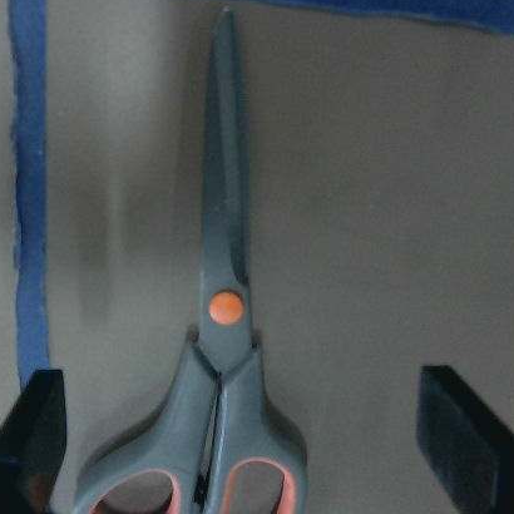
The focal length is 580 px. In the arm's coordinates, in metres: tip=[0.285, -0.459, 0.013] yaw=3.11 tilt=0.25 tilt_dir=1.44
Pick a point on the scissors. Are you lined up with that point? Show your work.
Scissors: pixel (218, 385)
Spot straight below the gripper: (234, 376)
Gap right in the picture ≈ -0.005 m
Gap up in the picture ≈ -0.005 m
Picture right, in the arm's axes = (cos(yaw), sin(yaw)) = (cos(3.11), sin(3.11)) = (-1.000, 0.032)
Picture up, in the arm's axes = (-sin(yaw), cos(yaw)) = (-0.032, -1.000)
Move = gap right × picture right + gap up × picture up = -0.005 × (-1.000, 0.032) + (-0.005) × (-0.032, -1.000) = (0.005, 0.005) m
Target = tip + move = (0.285, -0.459) + (0.005, 0.005) = (0.290, -0.454) m
Distance to move = √(0.005² + 0.005²) = 0.007 m
Lined up (within 0.02 m)? 0.007 < 0.02, so yes
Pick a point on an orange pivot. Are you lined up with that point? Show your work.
Orange pivot: pixel (227, 307)
Spot straight below the gripper: (234, 376)
Gap right in the picture ≈ -0.003 m
Gap up in the picture ≈ 0.025 m
Picture right, in the arm's axes = (cos(yaw), sin(yaw)) = (cos(3.11), sin(3.11)) = (-1.000, 0.032)
Picture up, in the arm's axes = (-sin(yaw), cos(yaw)) = (-0.032, -1.000)
Move = gap right × picture right + gap up × picture up = -0.003 × (-1.000, 0.032) + 0.025 × (-0.032, -1.000) = (0.002, -0.025) m
Target = tip + move = (0.285, -0.459) + (0.002, -0.025) = (0.287, -0.484) m
Distance to move = √(0.002² + (-0.025)²) = 0.025 m
Lined up (within 0.02 m)? 0.025 ≥ 0.02, so no
